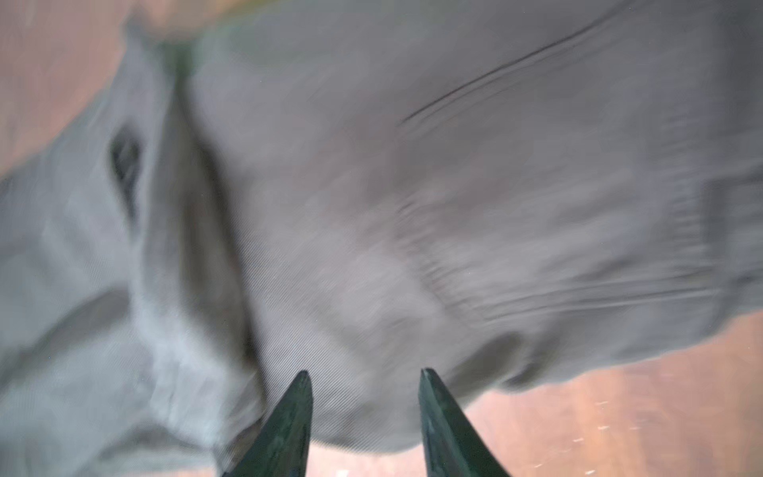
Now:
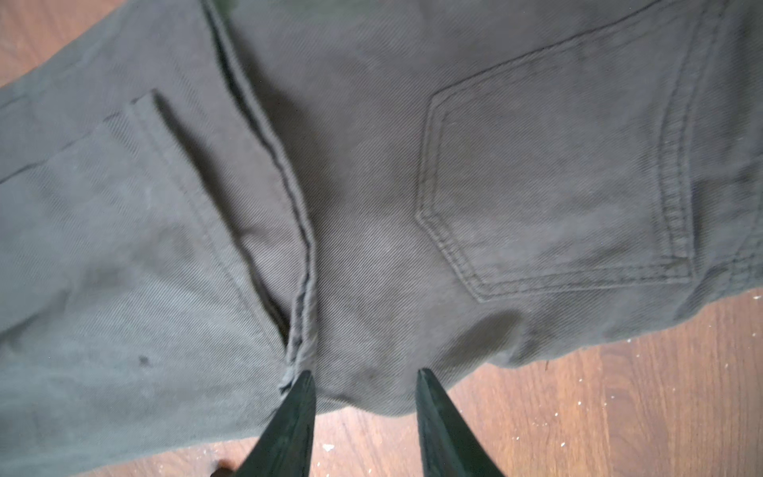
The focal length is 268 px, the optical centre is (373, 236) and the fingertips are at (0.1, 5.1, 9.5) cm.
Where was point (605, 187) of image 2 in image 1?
[601, 197]
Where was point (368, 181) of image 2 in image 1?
[346, 215]
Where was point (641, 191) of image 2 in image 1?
[642, 198]
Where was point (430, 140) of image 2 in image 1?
[404, 168]
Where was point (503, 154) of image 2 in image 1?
[484, 173]
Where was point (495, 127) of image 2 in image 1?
[472, 146]
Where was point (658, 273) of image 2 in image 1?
[673, 286]
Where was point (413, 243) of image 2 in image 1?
[402, 270]
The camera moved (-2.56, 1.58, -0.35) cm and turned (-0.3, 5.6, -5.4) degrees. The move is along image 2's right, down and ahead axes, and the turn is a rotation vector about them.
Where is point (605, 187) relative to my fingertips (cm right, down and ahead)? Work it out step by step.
Match in image 1: (601, 197)
Lens distortion: small
Corrected for the turn = (601, 197) rotated by (0.3, -5.6, 5.4) degrees = (562, 217)
Disparity in x = 562 - 605 = -43 px
Pixels from centre = 562 - 373 = 189 px
Depth = (focal length · move right - pixels from centre · move ahead) / disparity = (268 · (-2.56) - 189 · (-0.35)) / (-43) = (-686.08 - (-66.15)) / (-43) = -619.93 / (-43) = 14.4 cm
Right of the camera ≈ 12.6 cm
Down from the camera ≈ -2.4 cm
Offset = (right, down, depth) - fingertips = (12.6, -2.4, 14.4) - (0.1, 5.1, 9.5) = (12.5, -7.5, 4.9) cm
Between the fingers? no
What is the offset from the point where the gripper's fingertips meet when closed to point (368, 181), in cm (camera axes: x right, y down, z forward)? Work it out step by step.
Match in image 1: (346, 215)
Lens distortion: small
Corrected for the turn = (346, 215) rotated by (0.3, -5.6, 5.4) degrees = (321, 210)
Disparity in x = 321 - 368 = -47 px
Pixels from centre = 321 - 373 = -52 px
Depth = (focal length · move right - pixels from centre · move ahead) / disparity = (268 · (-2.56) - (-52) · (-0.35)) / (-47) = (-686.08 - 18.2) / (-47) = -704.28 / (-47) = 15.0 cm
Right of the camera ≈ -0.3 cm
Down from the camera ≈ -2.9 cm
Offset = (right, down, depth) - fingertips = (-0.3, -2.9, 15.0) - (0.1, 5.1, 9.5) = (-0.4, -8.0, 5.5) cm
Between the fingers? no
